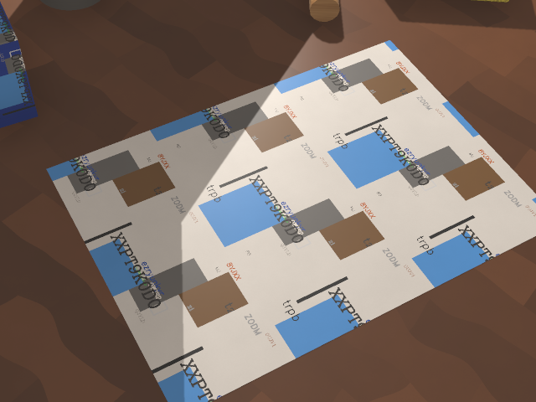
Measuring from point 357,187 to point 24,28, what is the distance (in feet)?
1.000

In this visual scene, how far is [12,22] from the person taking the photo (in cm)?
66.4

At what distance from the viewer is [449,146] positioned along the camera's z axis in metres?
0.602

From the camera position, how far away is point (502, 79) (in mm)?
649

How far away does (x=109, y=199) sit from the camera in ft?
1.832

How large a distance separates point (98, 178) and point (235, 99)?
12.5 cm

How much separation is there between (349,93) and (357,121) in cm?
3.0

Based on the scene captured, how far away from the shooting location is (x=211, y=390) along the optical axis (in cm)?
47.7

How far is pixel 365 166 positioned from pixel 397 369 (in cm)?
16.0

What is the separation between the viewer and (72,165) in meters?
0.575

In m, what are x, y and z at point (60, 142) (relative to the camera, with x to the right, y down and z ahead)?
(-0.150, -0.042, 0.588)

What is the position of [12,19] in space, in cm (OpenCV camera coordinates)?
(-21.0, -14.9, 66.6)

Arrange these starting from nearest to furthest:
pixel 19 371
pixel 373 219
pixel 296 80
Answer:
pixel 19 371, pixel 373 219, pixel 296 80

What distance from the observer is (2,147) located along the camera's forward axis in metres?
0.583

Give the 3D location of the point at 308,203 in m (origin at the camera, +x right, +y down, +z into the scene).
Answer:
(0.028, 0.002, 0.564)

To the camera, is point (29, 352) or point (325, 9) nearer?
point (29, 352)

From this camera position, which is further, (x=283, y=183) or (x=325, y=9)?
(x=325, y=9)

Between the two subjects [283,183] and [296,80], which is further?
[296,80]

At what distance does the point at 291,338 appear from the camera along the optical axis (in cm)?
50.0

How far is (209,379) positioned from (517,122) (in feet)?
1.027

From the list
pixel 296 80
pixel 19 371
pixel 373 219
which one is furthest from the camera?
pixel 296 80

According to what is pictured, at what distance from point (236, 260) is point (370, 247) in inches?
3.57

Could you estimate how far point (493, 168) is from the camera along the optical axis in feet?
1.939
